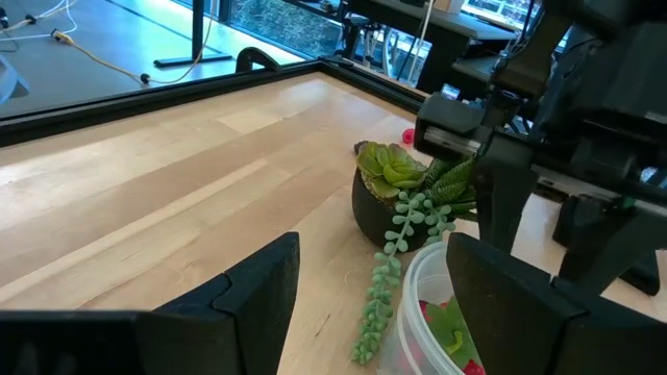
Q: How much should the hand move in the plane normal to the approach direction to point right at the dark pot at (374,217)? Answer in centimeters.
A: You'd move 2.2cm right and 6.7cm down.
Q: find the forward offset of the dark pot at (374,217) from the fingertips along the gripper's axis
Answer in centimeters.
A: Something like 17.5cm.
